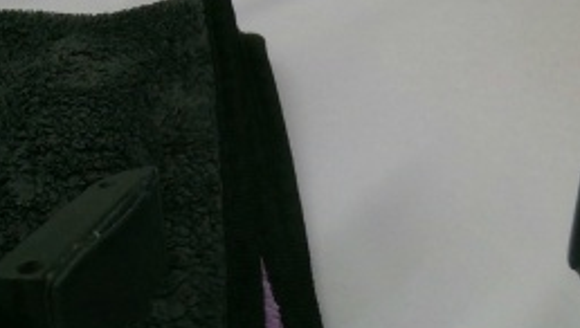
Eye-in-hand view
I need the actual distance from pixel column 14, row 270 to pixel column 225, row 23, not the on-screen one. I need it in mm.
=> 141 mm.
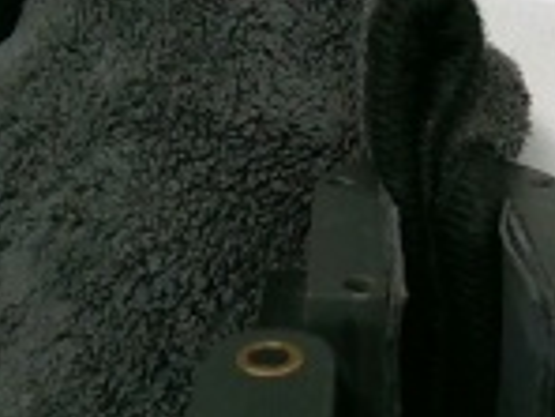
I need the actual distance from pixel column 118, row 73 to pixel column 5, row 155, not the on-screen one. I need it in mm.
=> 20 mm.
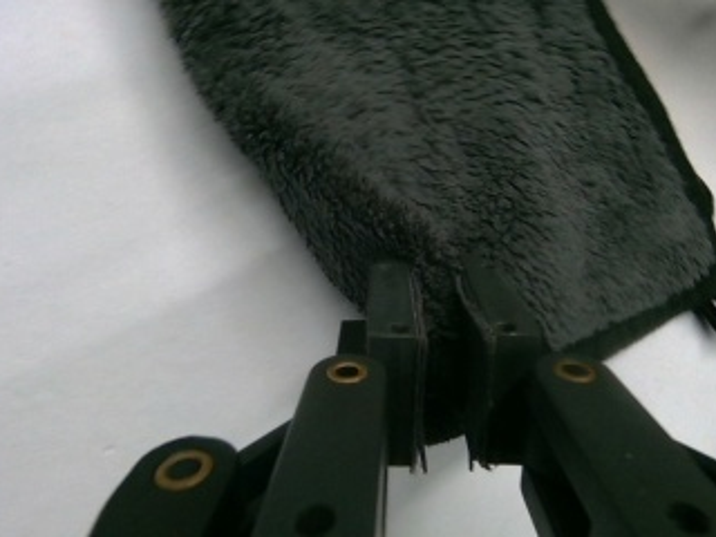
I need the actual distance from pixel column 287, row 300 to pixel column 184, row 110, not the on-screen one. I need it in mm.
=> 61 mm.
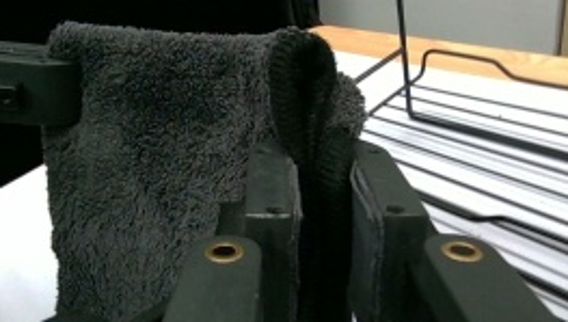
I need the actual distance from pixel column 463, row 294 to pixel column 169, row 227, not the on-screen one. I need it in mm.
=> 113 mm.
